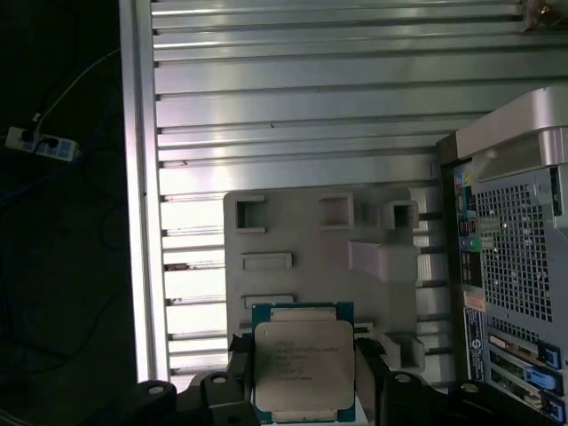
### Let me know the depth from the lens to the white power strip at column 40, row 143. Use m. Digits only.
1.190

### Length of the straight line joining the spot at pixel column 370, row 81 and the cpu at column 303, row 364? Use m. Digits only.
0.365

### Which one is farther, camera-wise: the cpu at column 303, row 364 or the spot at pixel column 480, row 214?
spot at pixel column 480, row 214

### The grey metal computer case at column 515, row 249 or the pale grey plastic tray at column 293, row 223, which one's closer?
grey metal computer case

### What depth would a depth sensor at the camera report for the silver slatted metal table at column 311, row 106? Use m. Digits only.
0.417

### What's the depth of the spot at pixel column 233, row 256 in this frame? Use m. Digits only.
0.399

